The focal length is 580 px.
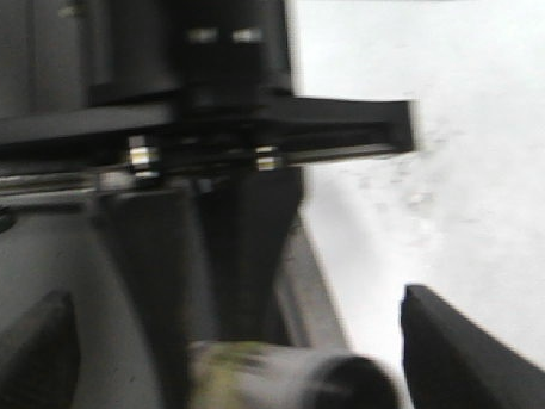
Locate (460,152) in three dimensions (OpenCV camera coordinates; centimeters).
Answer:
(9.2, -2.6, 29.1)

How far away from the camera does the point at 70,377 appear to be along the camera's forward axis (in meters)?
0.103

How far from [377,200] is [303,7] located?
163 millimetres

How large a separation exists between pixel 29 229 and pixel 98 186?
4.049ft

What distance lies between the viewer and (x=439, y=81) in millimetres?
313

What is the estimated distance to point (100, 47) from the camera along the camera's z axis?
15.2 centimetres

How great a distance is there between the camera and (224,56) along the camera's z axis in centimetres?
15.2

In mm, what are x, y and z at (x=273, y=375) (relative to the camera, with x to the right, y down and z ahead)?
(0, 33, 116)

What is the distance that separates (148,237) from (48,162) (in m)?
0.034

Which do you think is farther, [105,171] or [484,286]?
[484,286]

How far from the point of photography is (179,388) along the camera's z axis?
155mm

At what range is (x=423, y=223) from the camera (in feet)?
0.944

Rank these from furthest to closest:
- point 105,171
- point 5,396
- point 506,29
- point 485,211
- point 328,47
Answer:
point 328,47, point 506,29, point 485,211, point 105,171, point 5,396

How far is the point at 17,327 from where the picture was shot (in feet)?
0.303

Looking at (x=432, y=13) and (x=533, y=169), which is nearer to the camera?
(x=533, y=169)

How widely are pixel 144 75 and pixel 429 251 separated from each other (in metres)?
0.180

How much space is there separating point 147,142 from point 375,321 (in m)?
0.171

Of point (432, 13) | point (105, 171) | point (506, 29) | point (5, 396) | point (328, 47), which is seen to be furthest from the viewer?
point (328, 47)

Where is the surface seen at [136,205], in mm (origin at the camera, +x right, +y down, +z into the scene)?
(-35, 0, 151)

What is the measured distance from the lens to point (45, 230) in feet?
4.229

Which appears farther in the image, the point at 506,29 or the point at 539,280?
the point at 506,29

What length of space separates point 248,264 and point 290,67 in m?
0.059

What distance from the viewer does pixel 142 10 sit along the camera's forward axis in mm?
149
